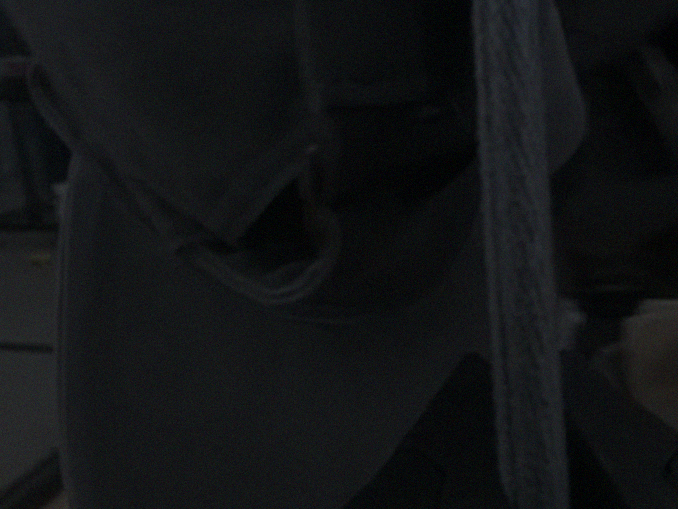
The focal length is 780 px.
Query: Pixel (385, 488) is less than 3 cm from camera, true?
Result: No
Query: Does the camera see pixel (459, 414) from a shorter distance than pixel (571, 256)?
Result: Yes
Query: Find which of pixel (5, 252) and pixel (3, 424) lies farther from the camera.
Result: Pixel (5, 252)
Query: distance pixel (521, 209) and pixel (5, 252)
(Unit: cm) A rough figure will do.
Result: Approximately 496 cm
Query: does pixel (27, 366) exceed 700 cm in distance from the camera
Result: No
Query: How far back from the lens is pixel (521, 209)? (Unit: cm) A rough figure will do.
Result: Approximately 7 cm
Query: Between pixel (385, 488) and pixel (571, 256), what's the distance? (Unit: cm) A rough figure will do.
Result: Approximately 13 cm
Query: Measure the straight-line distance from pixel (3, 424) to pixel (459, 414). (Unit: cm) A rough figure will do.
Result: Approximately 281 cm
